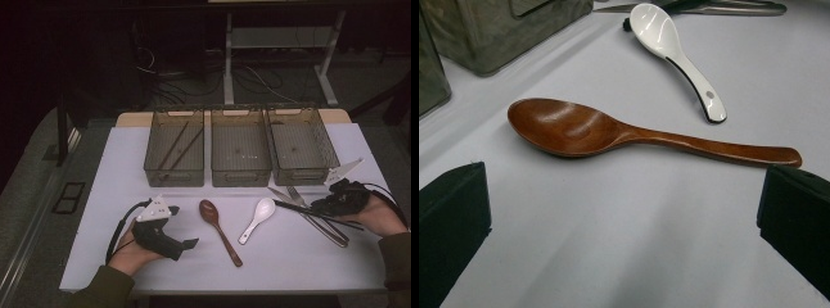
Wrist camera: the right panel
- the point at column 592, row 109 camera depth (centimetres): 17.4
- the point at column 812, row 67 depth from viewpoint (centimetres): 27.6
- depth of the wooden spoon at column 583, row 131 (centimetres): 16.4
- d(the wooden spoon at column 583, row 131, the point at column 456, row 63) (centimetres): 12.1
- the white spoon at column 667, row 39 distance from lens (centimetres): 24.5
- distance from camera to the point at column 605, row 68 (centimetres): 22.5
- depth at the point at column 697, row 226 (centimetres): 15.2
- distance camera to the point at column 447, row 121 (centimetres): 16.5
